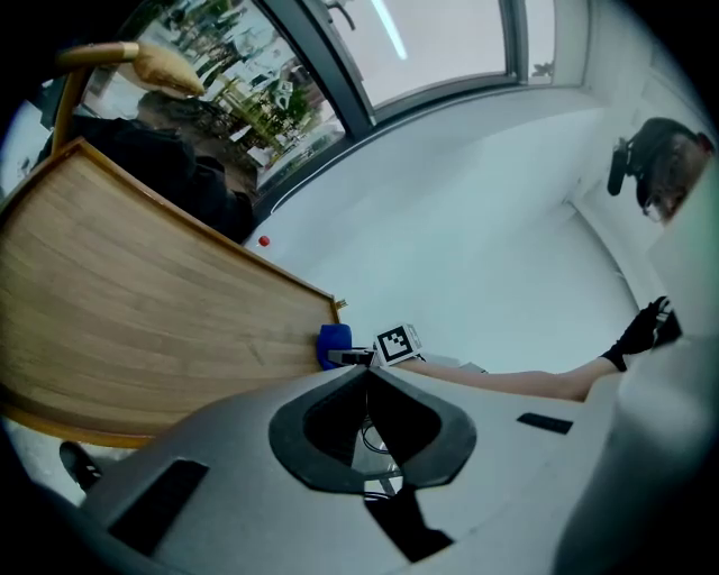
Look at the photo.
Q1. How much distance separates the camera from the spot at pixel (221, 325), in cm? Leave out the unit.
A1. 19.5

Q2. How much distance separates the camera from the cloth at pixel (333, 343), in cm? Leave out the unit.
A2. 35.9

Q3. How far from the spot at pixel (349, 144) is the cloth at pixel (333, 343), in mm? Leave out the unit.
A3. 610

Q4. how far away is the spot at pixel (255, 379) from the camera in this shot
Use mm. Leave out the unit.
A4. 204

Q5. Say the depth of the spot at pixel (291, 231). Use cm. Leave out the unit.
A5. 46.9

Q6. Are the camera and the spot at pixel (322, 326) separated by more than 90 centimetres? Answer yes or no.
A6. no

